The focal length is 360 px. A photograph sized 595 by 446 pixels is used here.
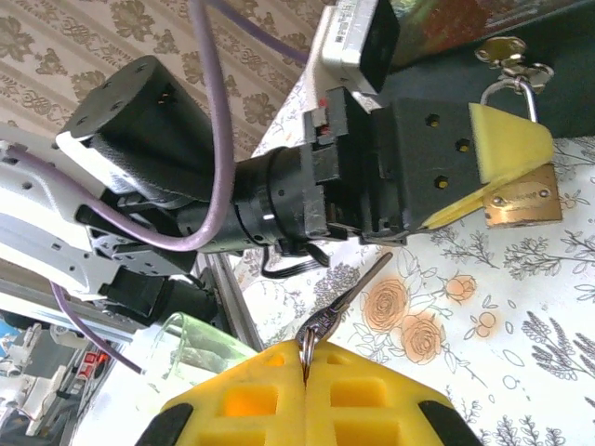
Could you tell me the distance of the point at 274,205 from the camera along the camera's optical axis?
19.1 cm

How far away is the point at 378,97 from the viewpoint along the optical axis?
0.232m

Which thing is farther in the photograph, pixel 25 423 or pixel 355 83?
pixel 25 423

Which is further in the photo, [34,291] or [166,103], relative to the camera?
[34,291]

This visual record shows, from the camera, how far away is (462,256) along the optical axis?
0.221 metres

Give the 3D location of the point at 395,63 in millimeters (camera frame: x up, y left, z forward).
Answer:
(92, -55, 208)

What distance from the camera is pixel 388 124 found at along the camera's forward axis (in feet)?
0.561

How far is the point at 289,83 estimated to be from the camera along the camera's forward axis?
0.754 m

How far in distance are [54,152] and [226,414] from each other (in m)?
0.236

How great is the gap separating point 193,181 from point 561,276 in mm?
184

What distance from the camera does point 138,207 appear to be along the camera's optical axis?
0.685 feet

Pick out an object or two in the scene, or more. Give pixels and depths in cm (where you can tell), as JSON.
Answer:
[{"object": "key", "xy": [350, 294]}, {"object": "silver shackle", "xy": [529, 93], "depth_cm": 16.7}, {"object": "padlock", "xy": [522, 197], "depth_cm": 15.8}]

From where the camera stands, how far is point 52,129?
0.642m

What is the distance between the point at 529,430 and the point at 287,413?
14.9 cm

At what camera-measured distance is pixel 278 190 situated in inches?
7.46

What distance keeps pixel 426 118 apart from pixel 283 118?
51.3 centimetres

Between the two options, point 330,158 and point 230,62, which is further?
point 230,62

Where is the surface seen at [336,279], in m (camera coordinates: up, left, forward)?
(-0.048, -0.031, 0.312)
